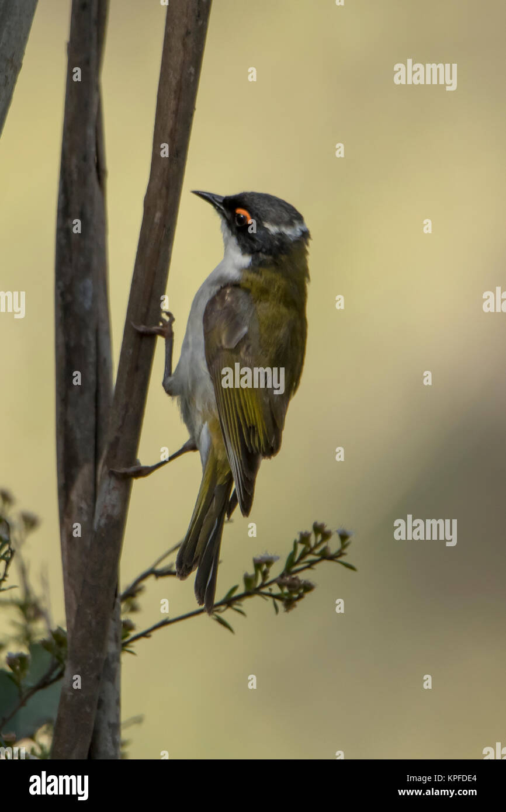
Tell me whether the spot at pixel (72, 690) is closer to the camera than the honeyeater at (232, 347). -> Yes.
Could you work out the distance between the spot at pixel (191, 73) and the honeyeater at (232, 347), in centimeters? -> Roughly 15.6 cm.
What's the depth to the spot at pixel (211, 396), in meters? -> Roughly 0.489 m.
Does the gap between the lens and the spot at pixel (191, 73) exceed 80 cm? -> No.
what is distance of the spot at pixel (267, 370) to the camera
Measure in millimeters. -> Roughly 493 mm.
